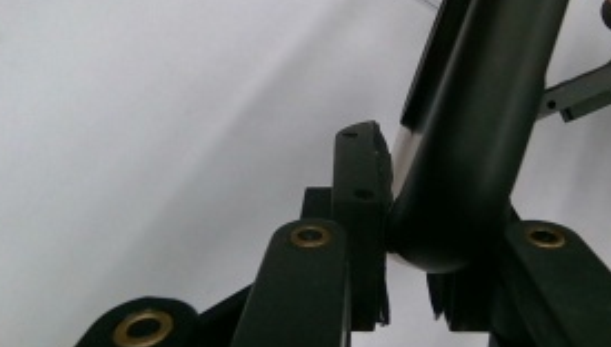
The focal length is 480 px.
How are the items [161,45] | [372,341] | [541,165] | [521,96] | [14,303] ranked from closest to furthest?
1. [521,96]
2. [14,303]
3. [372,341]
4. [161,45]
5. [541,165]

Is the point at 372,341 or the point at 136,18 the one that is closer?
the point at 372,341

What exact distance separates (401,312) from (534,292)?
0.188 meters

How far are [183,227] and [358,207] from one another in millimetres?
165

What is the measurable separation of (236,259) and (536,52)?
188mm

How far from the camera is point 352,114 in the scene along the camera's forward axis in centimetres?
27.9

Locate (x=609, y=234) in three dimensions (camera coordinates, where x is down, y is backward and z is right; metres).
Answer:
(0.040, -0.289, 0.196)

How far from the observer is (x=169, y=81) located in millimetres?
264

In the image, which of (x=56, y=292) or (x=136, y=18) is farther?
(x=136, y=18)

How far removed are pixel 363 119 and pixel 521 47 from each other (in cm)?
21.0

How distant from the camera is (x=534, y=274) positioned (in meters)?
0.064

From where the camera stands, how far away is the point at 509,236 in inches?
2.89

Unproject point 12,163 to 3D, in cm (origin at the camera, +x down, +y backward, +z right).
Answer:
(-0.5, -23.3, -13.0)

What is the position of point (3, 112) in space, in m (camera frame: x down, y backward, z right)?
(-0.029, -0.241, -0.138)

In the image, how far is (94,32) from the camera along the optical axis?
0.872 feet

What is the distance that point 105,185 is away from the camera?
23.7cm

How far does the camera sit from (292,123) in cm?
26.9

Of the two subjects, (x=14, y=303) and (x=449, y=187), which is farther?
(x=14, y=303)

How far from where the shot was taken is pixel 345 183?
0.311ft

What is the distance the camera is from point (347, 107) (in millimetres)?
280

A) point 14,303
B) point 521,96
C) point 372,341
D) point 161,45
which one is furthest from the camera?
point 161,45

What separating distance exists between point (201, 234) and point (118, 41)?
11.4 centimetres

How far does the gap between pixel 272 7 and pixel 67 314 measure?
19.5 centimetres
